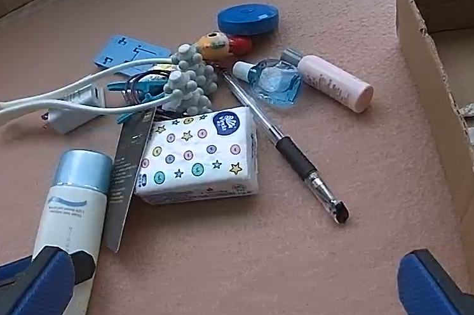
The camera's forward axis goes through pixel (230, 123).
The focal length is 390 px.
Question: Please provide the camera-relative position of the white bottle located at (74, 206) as an (x, y, z) triple in inches, using the convention x right, y up, z backward.
Answer: -4.0, -1.7, -9.3

